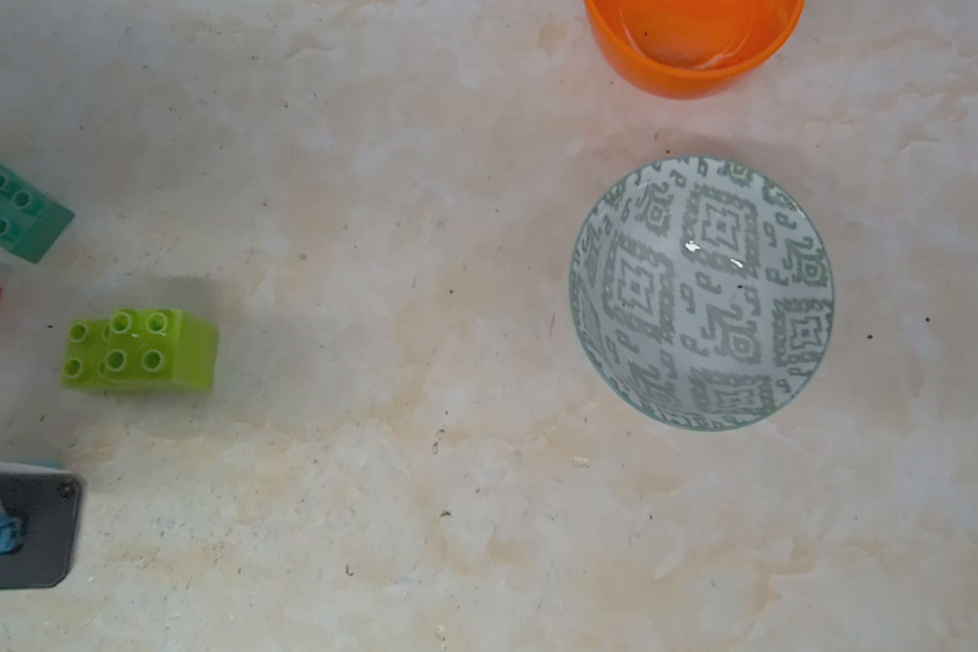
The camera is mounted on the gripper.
How far should the jaws open to grab the patterned bowl near (704, 294), in centimetres?
Answer:
11.6 centimeters
distance from camera to the patterned bowl near (704, 294), in centimetres?
Answer:
32.1 centimeters
